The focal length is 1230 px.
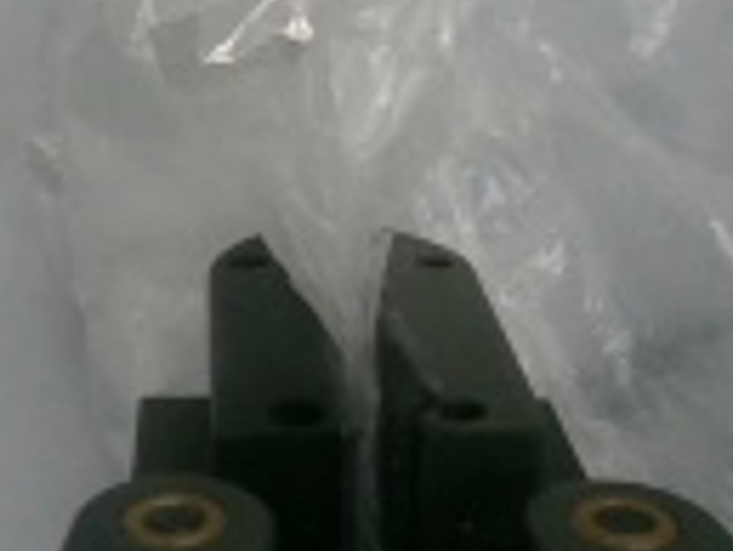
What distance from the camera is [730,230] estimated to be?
0.155m

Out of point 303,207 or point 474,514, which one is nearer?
point 474,514

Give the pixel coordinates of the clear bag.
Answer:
(633, 110)

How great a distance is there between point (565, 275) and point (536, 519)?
6.4 centimetres

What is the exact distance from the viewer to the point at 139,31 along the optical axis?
0.132 meters

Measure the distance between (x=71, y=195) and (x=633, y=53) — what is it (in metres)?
0.074

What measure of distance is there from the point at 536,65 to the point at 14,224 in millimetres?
64

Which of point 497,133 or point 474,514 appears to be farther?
point 497,133

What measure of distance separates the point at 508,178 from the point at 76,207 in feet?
0.157

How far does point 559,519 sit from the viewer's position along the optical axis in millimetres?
79

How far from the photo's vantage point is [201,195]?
0.405ft

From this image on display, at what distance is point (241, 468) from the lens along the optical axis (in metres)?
0.084

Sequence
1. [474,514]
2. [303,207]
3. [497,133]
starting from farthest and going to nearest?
[497,133]
[303,207]
[474,514]

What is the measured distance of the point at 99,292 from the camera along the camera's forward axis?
12.3 cm

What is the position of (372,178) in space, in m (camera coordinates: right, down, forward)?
(0.000, -0.010, 0.129)

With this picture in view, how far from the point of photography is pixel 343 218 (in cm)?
12.1

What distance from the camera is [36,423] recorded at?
120 mm

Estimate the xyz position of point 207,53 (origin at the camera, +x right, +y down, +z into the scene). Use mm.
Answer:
(-17, -23, 131)
